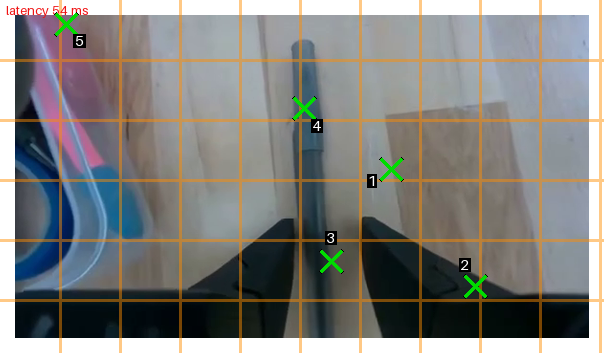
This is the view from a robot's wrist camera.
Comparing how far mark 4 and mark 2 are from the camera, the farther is mark 4.
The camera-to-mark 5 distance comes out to 10.5 cm.
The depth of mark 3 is 9.5 cm.
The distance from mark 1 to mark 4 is 3.4 cm.
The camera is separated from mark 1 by 10.2 cm.
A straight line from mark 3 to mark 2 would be 4.3 cm long.
